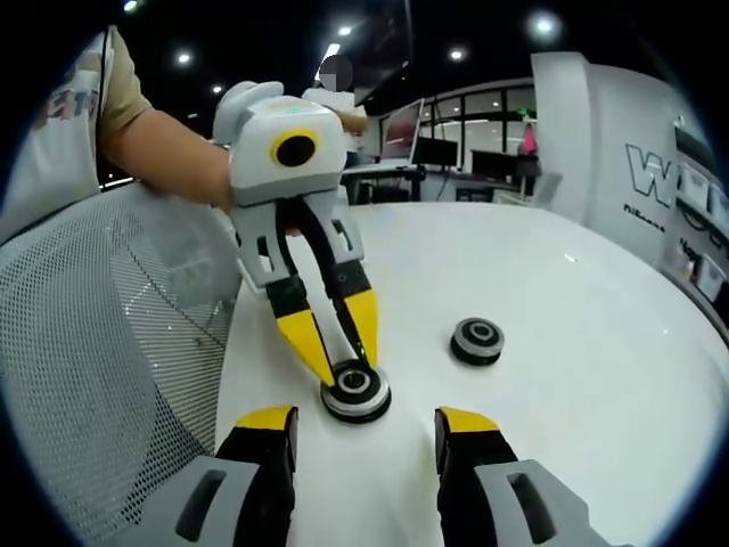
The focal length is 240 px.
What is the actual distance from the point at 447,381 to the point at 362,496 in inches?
3.80

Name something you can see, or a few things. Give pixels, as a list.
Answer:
- mesh chair (115, 332)

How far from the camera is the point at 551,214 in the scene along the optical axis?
78.7 cm

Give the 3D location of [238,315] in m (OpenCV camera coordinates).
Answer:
(-0.132, 0.026, 0.222)

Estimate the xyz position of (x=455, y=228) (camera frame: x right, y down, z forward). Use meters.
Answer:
(0.183, -0.126, 0.466)

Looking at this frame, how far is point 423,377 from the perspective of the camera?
0.520 feet

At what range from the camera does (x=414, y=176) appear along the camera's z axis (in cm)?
72.5

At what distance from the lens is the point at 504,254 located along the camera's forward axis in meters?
0.354

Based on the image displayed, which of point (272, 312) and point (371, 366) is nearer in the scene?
point (371, 366)

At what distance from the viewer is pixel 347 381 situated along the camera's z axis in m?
0.135

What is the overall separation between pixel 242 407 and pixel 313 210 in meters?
0.142

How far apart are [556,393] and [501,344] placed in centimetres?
6.4

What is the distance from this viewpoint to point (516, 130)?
2.256m

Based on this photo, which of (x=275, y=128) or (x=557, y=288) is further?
(x=557, y=288)

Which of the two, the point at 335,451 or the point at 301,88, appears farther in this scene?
the point at 301,88

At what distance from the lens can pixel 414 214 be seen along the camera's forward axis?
1.841ft

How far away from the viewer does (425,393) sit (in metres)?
0.147

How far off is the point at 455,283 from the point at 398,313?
0.312ft
